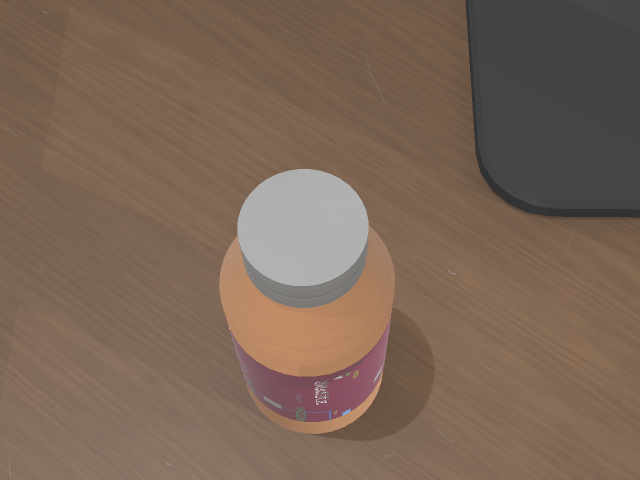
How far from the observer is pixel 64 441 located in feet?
0.947

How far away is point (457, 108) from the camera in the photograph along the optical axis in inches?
13.43

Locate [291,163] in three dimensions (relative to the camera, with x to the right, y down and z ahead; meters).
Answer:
(-0.010, -0.028, 0.332)

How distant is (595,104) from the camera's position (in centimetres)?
32.9

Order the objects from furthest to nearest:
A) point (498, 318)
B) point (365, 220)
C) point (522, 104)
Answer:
point (522, 104) > point (498, 318) > point (365, 220)

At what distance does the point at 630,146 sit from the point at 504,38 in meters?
0.063

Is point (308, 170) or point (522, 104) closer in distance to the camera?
point (308, 170)

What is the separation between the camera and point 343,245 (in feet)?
0.670

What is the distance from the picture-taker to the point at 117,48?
356mm

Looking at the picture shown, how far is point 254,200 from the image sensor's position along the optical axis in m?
0.210

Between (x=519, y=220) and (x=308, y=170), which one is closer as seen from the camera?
(x=308, y=170)

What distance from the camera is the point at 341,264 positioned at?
0.663 feet

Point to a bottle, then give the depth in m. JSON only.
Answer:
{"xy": [308, 301], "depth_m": 0.208}

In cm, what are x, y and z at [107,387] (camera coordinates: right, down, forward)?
(-7.0, 4.8, 29.6)

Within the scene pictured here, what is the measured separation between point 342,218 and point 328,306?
0.072ft

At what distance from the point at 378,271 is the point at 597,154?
13.2 cm

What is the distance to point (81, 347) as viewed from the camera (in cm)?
30.2

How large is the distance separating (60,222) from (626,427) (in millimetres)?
204
